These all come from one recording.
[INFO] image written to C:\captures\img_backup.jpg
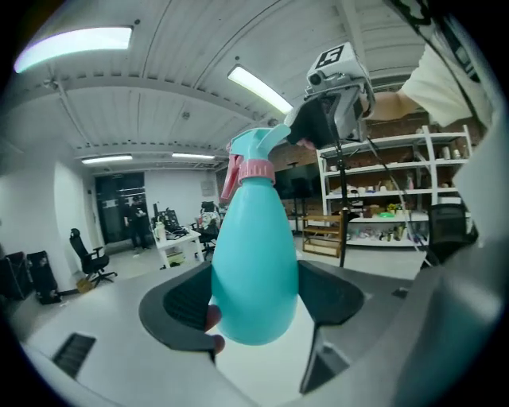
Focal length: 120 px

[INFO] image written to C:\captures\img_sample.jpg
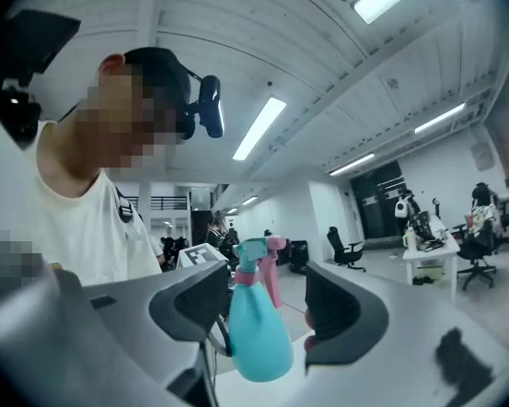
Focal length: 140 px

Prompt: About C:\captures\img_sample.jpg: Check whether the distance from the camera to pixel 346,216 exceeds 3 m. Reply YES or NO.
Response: YES

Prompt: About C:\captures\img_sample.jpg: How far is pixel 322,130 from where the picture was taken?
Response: 2.30 m

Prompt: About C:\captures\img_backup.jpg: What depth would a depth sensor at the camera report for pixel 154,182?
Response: 3.83 m

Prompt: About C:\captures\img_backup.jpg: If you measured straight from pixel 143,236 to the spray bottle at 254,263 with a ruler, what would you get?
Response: 5.06 m

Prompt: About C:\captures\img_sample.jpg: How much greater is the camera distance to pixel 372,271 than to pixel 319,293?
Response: 2.25 m

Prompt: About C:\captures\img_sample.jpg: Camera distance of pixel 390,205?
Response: 3.45 m

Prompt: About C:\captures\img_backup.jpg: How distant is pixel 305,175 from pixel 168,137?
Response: 3.47 m

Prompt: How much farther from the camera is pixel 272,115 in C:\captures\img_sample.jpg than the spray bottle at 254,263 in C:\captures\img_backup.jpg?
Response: 1.30 m

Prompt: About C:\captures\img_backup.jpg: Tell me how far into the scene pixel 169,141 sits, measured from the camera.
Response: 2.67 m

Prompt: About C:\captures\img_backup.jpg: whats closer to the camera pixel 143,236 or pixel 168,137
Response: Pixel 168,137

